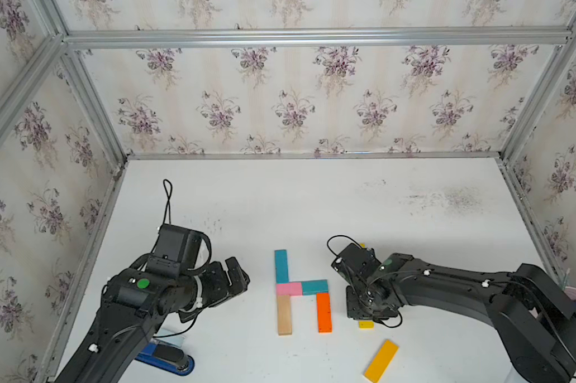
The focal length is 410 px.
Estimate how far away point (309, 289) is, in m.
0.940
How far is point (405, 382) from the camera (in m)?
0.828
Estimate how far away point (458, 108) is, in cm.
116.7
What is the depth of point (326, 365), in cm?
84.9
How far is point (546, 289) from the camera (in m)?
0.498
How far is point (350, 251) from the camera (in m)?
0.748
